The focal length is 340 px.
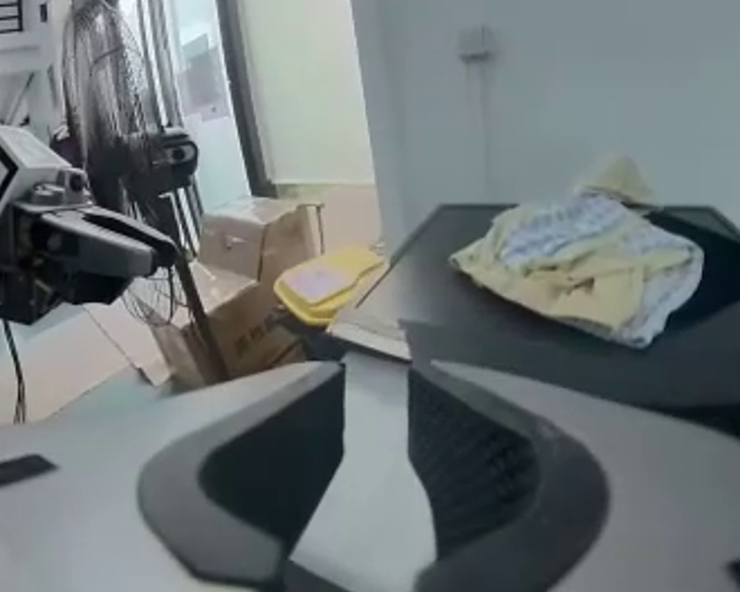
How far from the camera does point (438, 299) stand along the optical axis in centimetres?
44.9

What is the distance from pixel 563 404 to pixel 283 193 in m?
1.95

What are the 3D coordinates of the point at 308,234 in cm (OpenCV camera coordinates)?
(-28.5, -27.6, 153.0)

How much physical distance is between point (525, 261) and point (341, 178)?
1353 millimetres

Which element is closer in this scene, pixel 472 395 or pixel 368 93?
pixel 472 395

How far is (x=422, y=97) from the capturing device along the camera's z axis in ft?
2.89

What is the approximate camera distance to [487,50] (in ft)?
2.36

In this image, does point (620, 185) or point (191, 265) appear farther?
point (191, 265)

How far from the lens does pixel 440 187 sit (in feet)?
3.33

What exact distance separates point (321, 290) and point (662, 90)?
3.685 ft

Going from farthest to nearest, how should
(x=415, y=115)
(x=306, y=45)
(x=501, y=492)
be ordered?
(x=306, y=45)
(x=415, y=115)
(x=501, y=492)

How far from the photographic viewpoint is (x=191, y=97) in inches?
70.75

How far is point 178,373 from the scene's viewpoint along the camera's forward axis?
5.031ft

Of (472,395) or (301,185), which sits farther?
(301,185)

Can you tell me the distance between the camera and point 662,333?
0.30 m

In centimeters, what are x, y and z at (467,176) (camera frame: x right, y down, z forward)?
(29.8, -35.1, 95.1)

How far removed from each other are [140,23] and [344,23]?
187.9 cm

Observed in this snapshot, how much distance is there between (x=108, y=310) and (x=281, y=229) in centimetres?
175.3

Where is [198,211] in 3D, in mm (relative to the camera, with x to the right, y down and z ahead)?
(-1287, -573, 2321)

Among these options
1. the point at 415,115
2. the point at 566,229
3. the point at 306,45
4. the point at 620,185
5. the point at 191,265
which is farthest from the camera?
the point at 191,265

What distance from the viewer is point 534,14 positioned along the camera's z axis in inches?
24.01

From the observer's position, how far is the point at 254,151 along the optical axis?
172.7 cm

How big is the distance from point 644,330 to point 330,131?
151.4 cm
